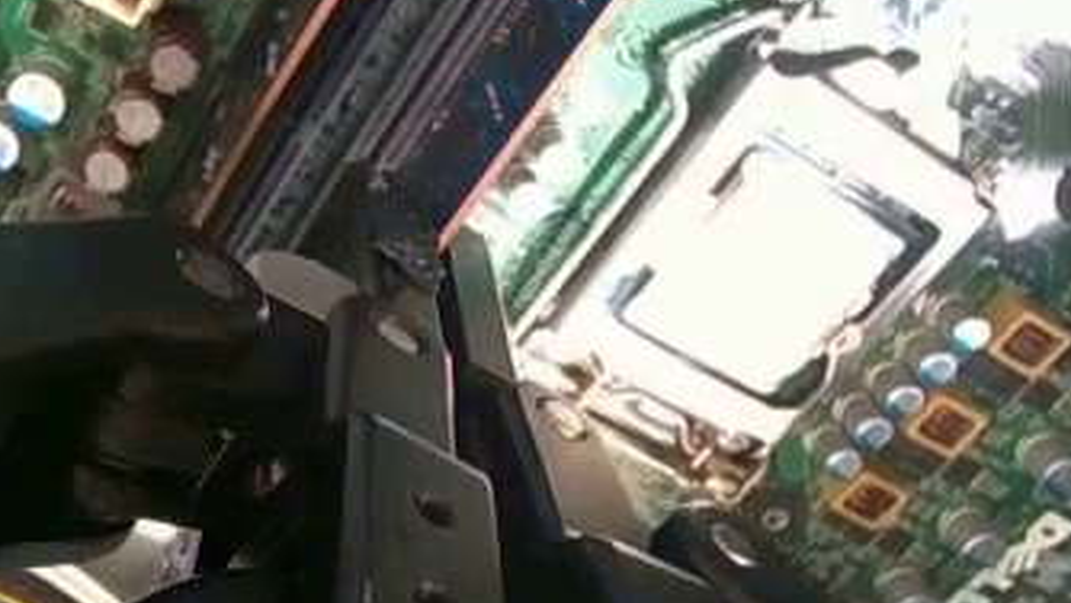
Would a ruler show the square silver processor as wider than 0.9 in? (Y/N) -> Y
